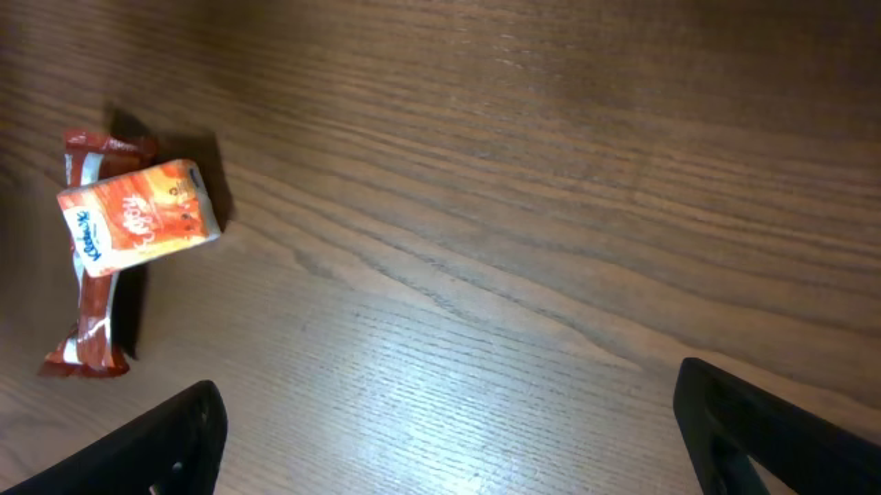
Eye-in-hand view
**Where does the orange packet located at (139, 215) sit laterally compared with the fingertips in metres?**
0.173 m to the left

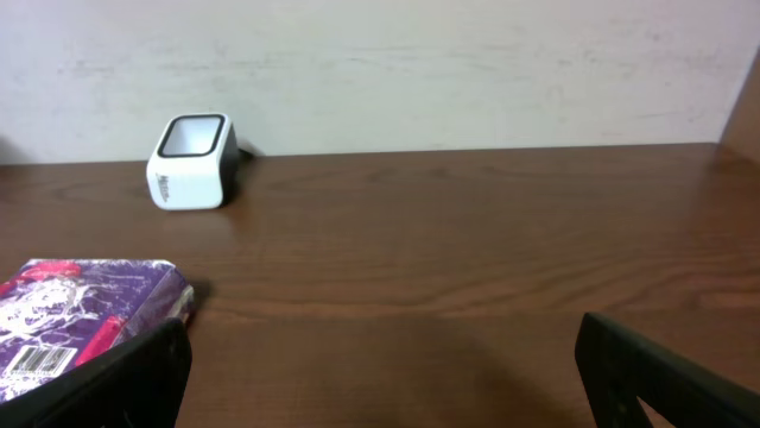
**Where does the barcode sit laterally compared with the fingertips in metres?**
0.198 m to the left

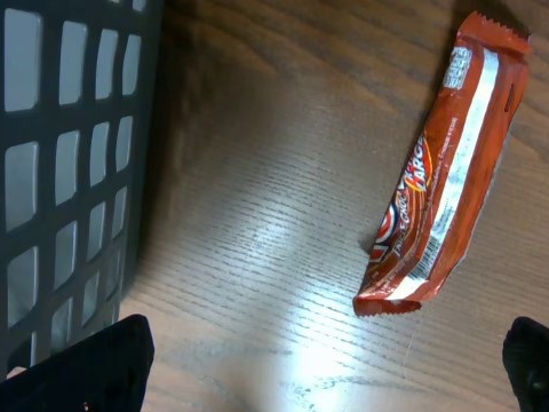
**Where does the brown snack bar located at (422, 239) sit laterally compared with the fingertips in metres?**
0.055 m to the right

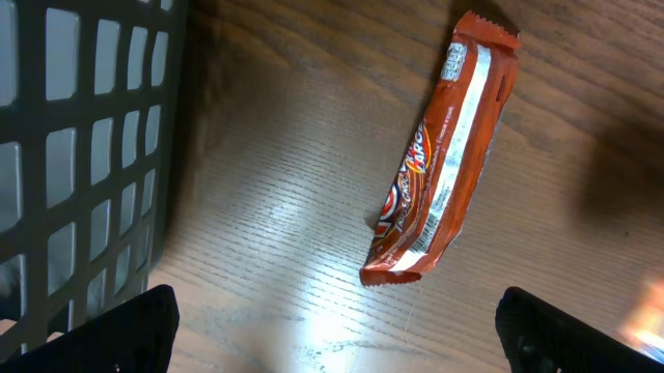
**Where does the brown snack bar located at (427, 201) sit laterally compared with the fingertips in metres?**
0.057 m to the right

